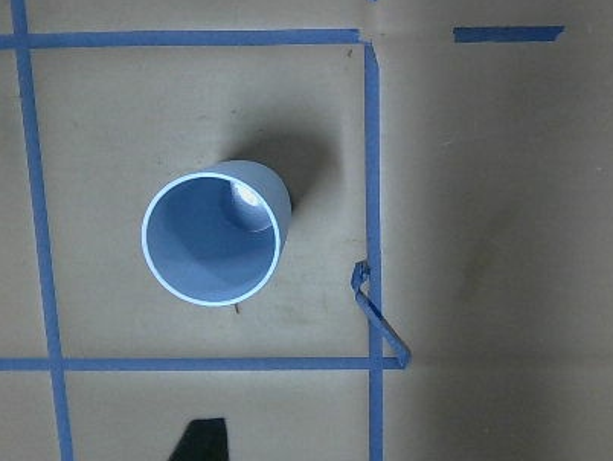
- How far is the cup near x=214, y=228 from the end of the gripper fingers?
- 350 mm
